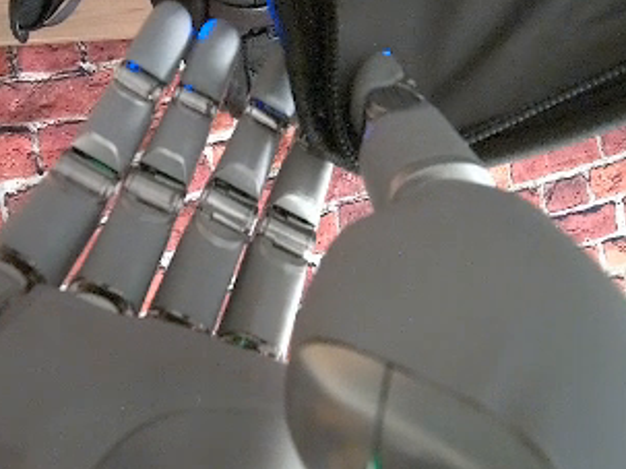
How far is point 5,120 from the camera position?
527 millimetres

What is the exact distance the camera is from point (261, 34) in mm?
283

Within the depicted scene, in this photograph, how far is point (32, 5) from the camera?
359mm

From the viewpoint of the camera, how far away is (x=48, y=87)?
0.57 meters

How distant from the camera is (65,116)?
1.881ft
